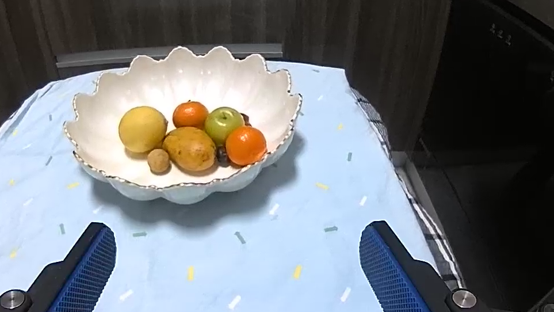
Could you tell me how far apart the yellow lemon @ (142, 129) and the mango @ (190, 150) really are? Just about 6.5 cm.
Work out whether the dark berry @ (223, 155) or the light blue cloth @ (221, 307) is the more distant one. The more distant is the dark berry.
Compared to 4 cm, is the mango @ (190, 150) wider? Yes.
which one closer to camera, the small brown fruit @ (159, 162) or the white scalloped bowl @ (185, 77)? I'd say the small brown fruit.
